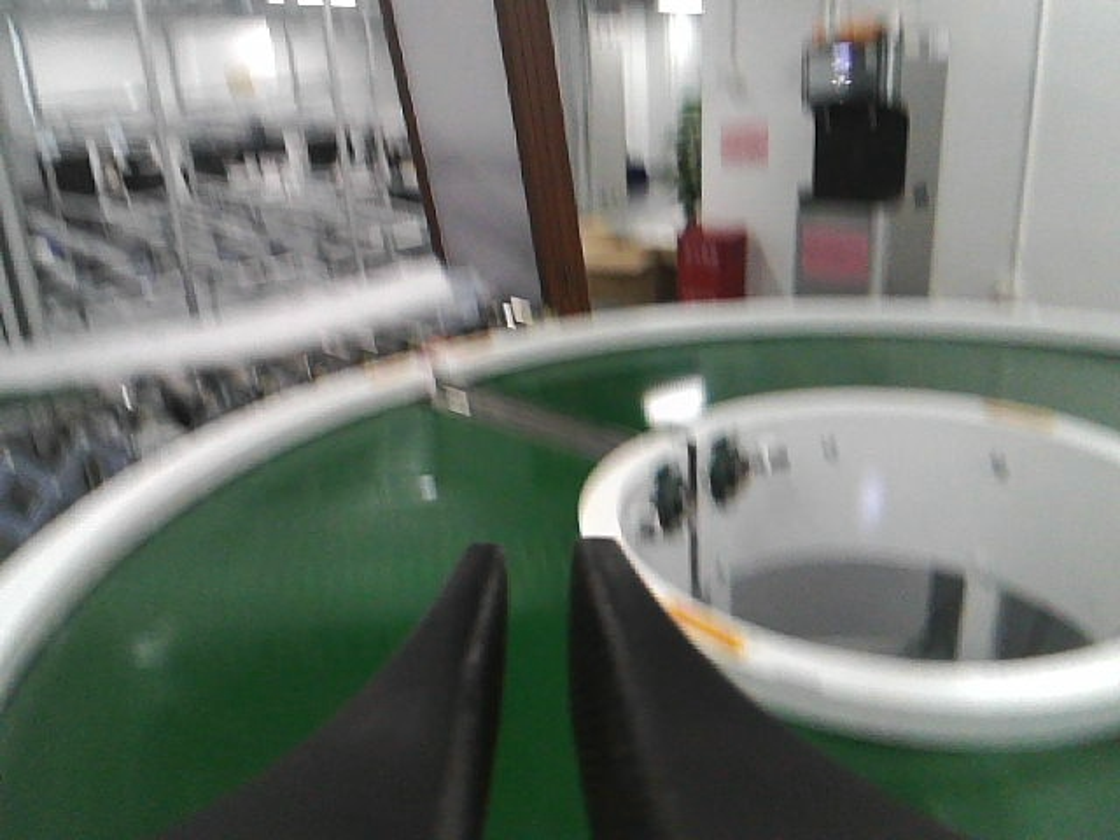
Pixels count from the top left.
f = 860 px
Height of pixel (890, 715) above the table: 1.1 inches
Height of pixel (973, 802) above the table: 0.0 inches
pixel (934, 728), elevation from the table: 0.8 inches
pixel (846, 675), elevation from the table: 1.6 inches
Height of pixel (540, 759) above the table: 0.0 inches
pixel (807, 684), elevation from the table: 1.4 inches
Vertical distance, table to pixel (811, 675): 1.5 inches
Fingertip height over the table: 14.8 inches
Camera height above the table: 17.4 inches
